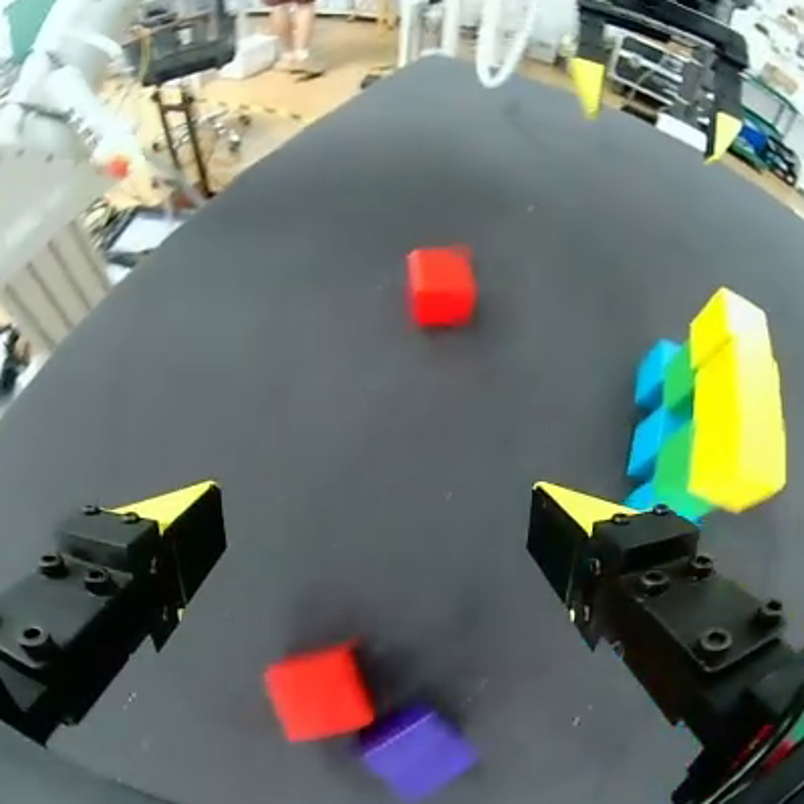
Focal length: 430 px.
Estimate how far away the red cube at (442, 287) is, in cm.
24.0
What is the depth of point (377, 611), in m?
0.151
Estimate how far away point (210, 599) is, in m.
0.148
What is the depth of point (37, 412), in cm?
19.0
